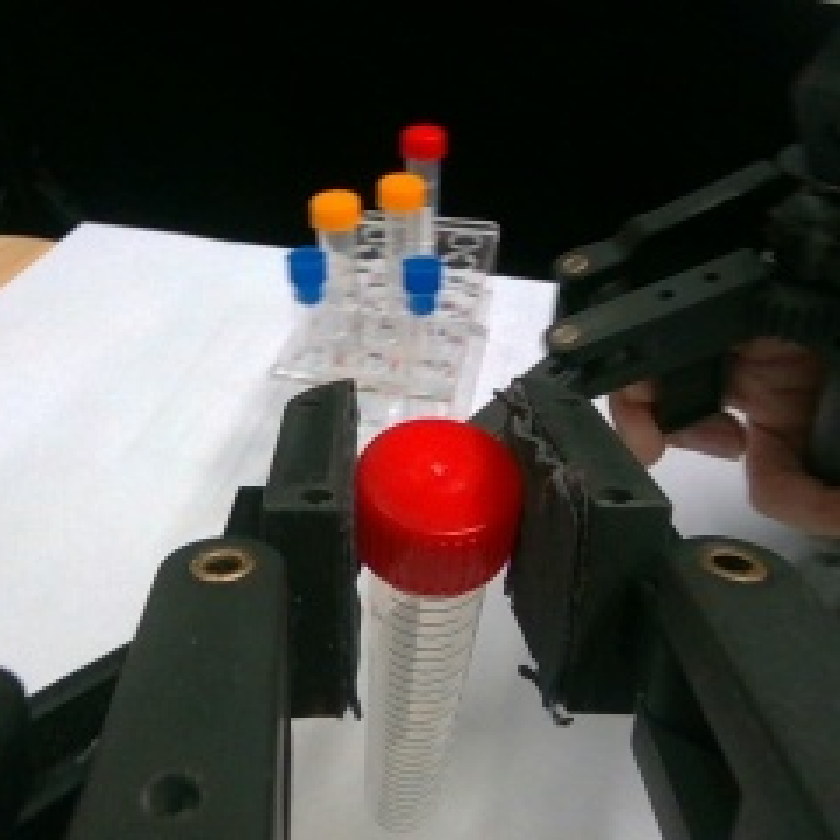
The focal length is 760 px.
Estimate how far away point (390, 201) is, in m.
0.35
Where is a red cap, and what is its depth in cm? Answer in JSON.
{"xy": [439, 491], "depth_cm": 8.5}
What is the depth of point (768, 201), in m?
0.18
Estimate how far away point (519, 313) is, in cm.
48.1
